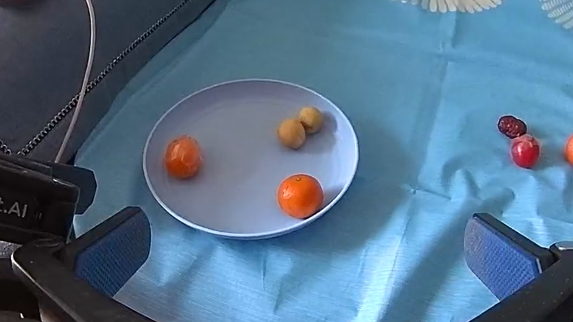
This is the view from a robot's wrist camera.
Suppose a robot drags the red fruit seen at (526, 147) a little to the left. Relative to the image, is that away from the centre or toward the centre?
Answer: Toward the centre
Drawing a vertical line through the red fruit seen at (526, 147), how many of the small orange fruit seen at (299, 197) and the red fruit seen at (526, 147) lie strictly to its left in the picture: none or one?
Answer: One
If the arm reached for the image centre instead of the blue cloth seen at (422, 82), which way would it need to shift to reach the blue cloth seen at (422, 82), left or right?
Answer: Right
